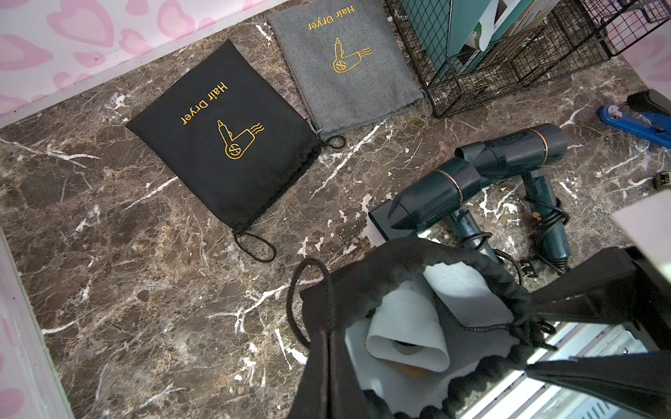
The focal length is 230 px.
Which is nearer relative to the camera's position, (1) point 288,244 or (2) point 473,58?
(1) point 288,244

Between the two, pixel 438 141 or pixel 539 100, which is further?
pixel 539 100

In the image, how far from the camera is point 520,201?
407 mm

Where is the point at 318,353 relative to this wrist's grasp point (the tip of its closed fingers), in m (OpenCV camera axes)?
(-0.003, -0.005, -0.017)

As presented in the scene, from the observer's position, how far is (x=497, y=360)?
16.8cm

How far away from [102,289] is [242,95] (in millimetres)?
339

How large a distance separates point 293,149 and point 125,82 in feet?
0.994

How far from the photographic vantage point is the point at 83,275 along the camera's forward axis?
0.335 meters

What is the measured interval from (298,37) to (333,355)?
1.570 feet

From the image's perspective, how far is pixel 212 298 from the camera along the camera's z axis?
34.2 cm

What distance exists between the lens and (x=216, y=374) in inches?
12.82

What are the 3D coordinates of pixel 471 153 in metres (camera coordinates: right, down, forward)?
(0.221, -0.079, 0.359)

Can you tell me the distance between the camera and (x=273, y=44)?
0.425 metres

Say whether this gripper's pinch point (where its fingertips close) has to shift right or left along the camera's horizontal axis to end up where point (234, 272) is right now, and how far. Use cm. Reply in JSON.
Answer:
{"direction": "left", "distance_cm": 13.9}

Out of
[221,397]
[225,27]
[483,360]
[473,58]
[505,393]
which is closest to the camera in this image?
[483,360]

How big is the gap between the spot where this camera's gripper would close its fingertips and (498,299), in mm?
156

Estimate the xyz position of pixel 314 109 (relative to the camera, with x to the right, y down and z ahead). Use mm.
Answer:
(-22, -153, 386)

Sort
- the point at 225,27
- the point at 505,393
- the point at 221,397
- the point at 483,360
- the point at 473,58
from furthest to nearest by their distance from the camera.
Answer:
the point at 225,27
the point at 473,58
the point at 505,393
the point at 221,397
the point at 483,360

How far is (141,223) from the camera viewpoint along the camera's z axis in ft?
1.158

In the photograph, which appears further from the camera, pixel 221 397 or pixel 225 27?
pixel 225 27

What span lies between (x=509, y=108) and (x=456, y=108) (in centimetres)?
10.5

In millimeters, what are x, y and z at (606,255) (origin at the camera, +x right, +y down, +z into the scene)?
(187, 29, 157)

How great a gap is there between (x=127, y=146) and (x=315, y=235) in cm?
32.7

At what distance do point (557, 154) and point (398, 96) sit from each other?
0.843ft

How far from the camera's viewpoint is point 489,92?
0.438 metres

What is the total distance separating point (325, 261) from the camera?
14.33 inches

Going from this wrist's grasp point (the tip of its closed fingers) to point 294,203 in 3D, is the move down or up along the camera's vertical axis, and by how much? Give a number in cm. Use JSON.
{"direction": "up", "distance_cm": 5.9}
